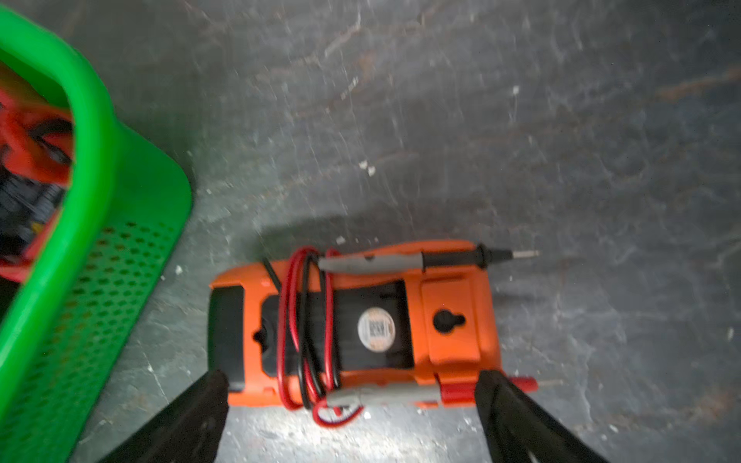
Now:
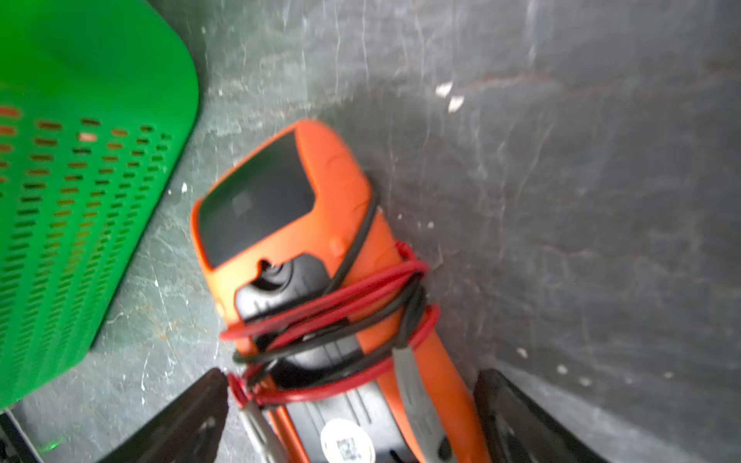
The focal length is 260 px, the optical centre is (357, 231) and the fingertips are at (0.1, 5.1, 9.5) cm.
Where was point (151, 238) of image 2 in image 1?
[143, 326]
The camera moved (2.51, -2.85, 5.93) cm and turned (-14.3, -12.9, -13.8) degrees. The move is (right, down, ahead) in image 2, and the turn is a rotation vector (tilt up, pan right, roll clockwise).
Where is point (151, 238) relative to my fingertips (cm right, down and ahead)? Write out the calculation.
Match in image 1: (143, 326)
Lens distortion: small
Corrected for the turn = (143, 326) rotated by (14.3, 12.9, 13.8) degrees = (226, 212)
Shift in x = 226 - 151 = 75 px
Pixels from centre = 226 - 357 = -131 px
Depth = (focal length * move right - pixels from centre * move ahead) / shift = (260 * 2.51 - (-131) * 5.93) / 75 = (652.6 - (-776.83)) / 75 = 1429.43 / 75 = 19.1 cm
Right of the camera = (x - centre x) * depth / focal length = (151 - 357) * 19.1 / 260 = -15.1 cm
Down from the camera = (y - centre y) * depth / focal length = (238 - 231) * 19.1 / 260 = 0.5 cm
From the fingertips = (right, down, depth) - fingertips = (-15.1, 0.5, 19.1) - (0.1, 5.1, 9.5) = (-15.2, -4.6, 9.6) cm
Between the fingers? no
